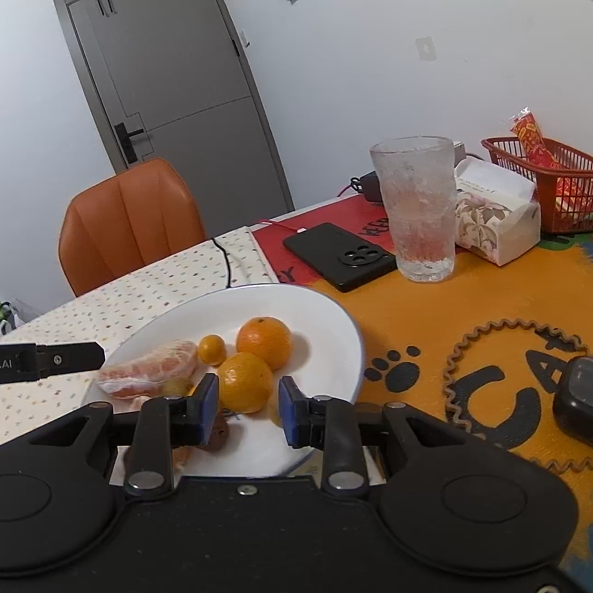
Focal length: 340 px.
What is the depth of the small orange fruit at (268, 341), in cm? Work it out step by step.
True span ≈ 4.0 cm
Opposite edges: (242, 327), (290, 353)
Apparent span = sqrt((290 - 242)^2 + (353 - 327)^2) = 55 px
Depth = focal length * true span / apparent span = 340 * 4.0 / 55 = 24.7 cm
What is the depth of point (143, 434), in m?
0.073
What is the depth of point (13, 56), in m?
1.194
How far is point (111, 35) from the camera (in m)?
1.314
